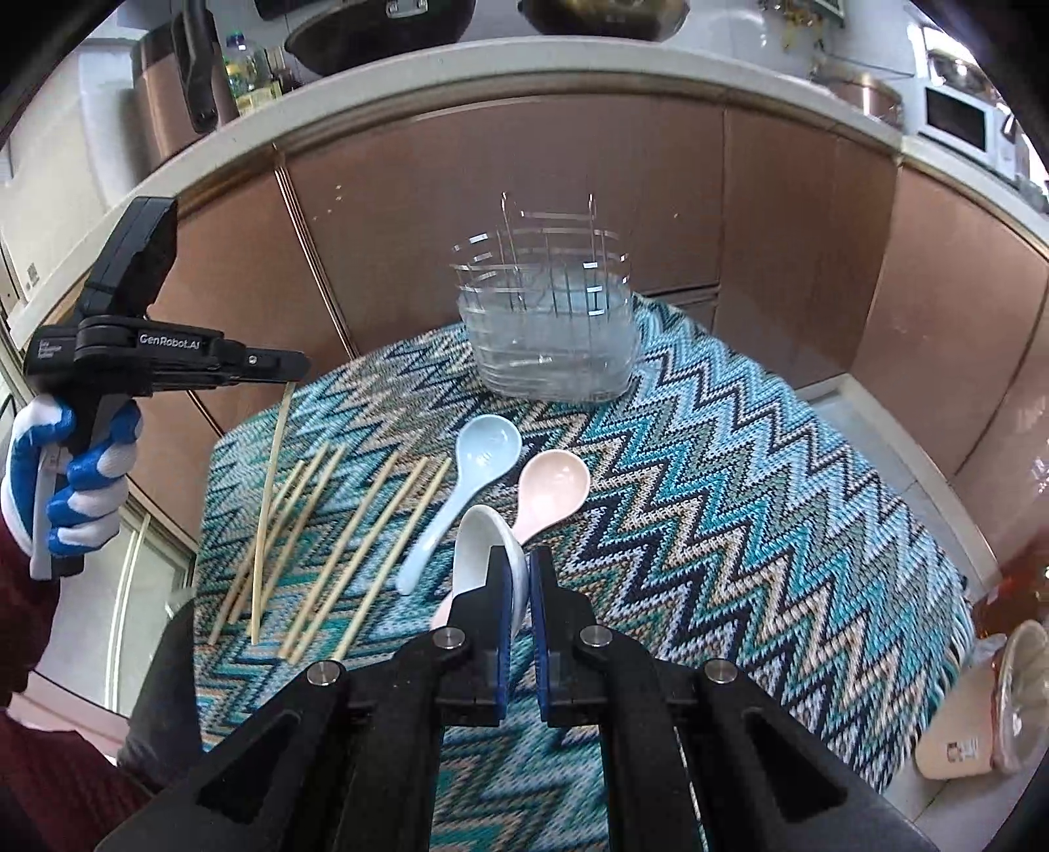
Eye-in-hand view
Q: Is the pink spoon at (551, 491) wider than 3 cm across?
[a] No [b] Yes
A: [b]
Q: As the camera sees it, how much left or right, up or down, and forward or back does the pink spoon at (551, 491) need to travel to get to the blue spoon at (473, 471)?
[a] right: 5.7 cm / up: 1.3 cm / forward: 2.9 cm [b] left: 5.7 cm / up: 1.3 cm / forward: 2.9 cm
A: [b]
